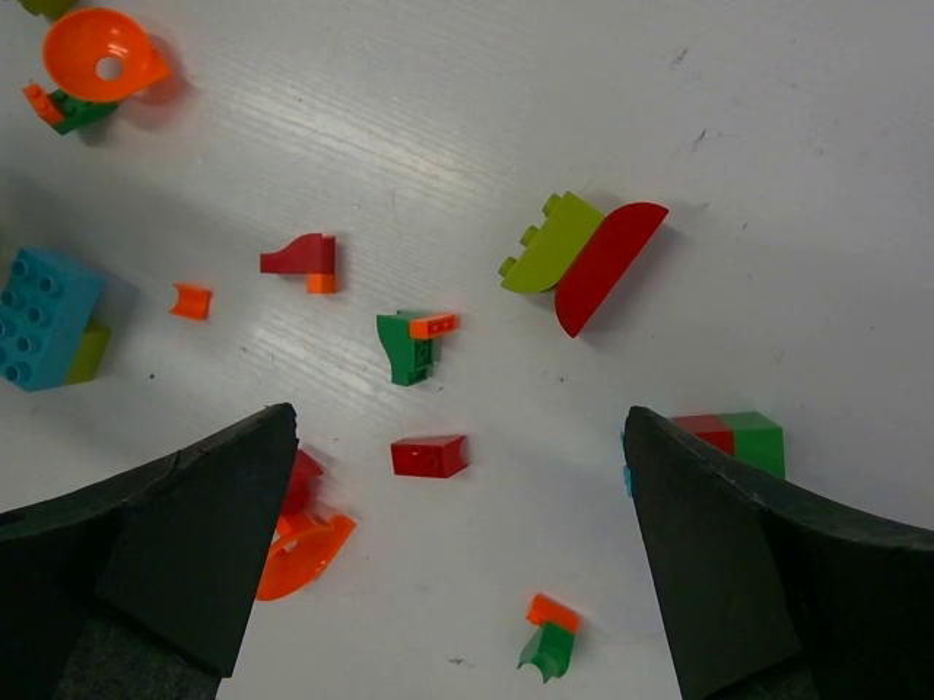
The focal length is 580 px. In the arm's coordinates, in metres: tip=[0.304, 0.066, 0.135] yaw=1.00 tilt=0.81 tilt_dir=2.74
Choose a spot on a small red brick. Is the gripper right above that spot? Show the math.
Small red brick: pixel (429, 455)
Spot straight below the gripper: (517, 364)
Error right in the picture ≈ -0.040 m
Error up in the picture ≈ -0.043 m
Picture right, in the arm's axes = (cos(yaw), sin(yaw)) = (cos(1.00), sin(1.00)) = (0.540, 0.841)
Picture up, in the arm's axes = (-sin(yaw), cos(yaw)) = (-0.841, 0.540)
Move = error right * picture right + error up * picture up = -0.040 * (0.540, 0.841) + (-0.043) * (-0.841, 0.540) = (0.015, -0.057) m
Target = tip + move = (0.304, 0.066) + (0.015, -0.057) = (0.319, 0.009) m
Length of the move = sqrt(0.015^2 + (-0.057)^2) = 0.059 m
Lined up (within 0.02 m)? 0.059 >= 0.02, so no
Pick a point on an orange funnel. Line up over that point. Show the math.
Orange funnel: pixel (98, 51)
Spot straight below the gripper: (517, 364)
Error right in the picture ≈ -0.204 m
Error up in the picture ≈ 0.152 m
Picture right, in the arm's axes = (cos(yaw), sin(yaw)) = (cos(1.00), sin(1.00)) = (0.540, 0.841)
Picture up, in the arm's axes = (-sin(yaw), cos(yaw)) = (-0.841, 0.540)
Move = error right * picture right + error up * picture up = -0.204 * (0.540, 0.841) + 0.152 * (-0.841, 0.540) = (-0.238, -0.089) m
Target = tip + move = (0.304, 0.066) + (-0.238, -0.089) = (0.066, -0.023) m
Length of the move = sqrt((-0.238)^2 + (-0.089)^2) = 0.254 m
Lined up before the move (within 0.02 m)? 0.254 >= 0.02, so no
